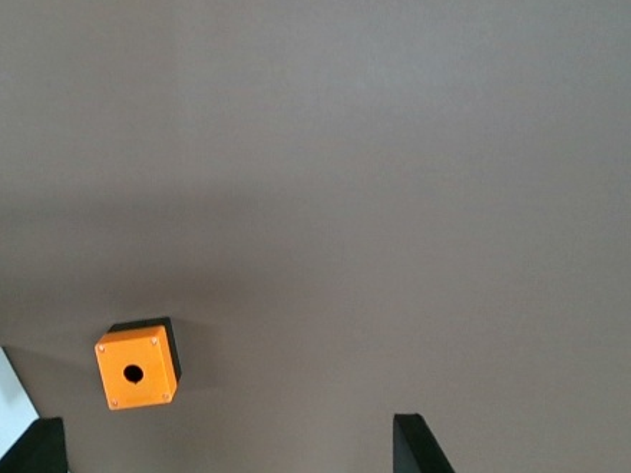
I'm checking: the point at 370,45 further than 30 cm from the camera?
Yep
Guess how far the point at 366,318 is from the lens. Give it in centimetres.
Around 65.3 cm
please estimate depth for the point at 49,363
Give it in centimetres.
Around 65.0 cm
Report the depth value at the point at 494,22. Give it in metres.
Around 0.589 m
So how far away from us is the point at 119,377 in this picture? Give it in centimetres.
Around 59.1 cm
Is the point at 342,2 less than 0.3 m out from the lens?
Nope
